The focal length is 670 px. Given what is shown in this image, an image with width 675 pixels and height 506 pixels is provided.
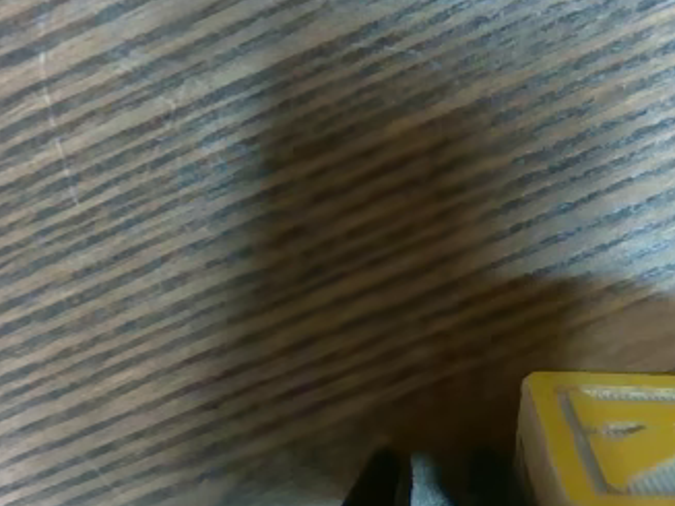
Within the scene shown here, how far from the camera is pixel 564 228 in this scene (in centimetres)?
8.3

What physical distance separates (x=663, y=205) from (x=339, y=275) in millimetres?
43

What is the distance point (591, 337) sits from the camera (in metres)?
0.087

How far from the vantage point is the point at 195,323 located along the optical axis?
93mm

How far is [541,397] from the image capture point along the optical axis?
8.2cm

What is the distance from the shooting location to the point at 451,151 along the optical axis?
0.082 metres

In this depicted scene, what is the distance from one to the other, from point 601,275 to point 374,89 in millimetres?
38

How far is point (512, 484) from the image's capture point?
0.264 ft

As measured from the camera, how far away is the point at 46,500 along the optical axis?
0.340 feet

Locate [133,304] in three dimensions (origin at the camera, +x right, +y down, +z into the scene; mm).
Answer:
(-26, 7, 93)

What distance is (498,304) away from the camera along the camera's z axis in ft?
0.286

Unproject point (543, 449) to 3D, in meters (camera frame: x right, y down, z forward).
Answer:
(0.023, 0.022, 0.073)

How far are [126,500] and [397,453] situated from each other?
0.133 ft

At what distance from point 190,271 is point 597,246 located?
0.174ft

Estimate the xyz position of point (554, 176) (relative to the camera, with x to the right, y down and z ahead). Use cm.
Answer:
(2.7, -1.0, 8.1)

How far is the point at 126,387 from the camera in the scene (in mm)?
97

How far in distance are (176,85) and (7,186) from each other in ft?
0.085

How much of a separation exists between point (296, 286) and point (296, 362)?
1.1 cm

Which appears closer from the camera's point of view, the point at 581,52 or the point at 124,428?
the point at 581,52
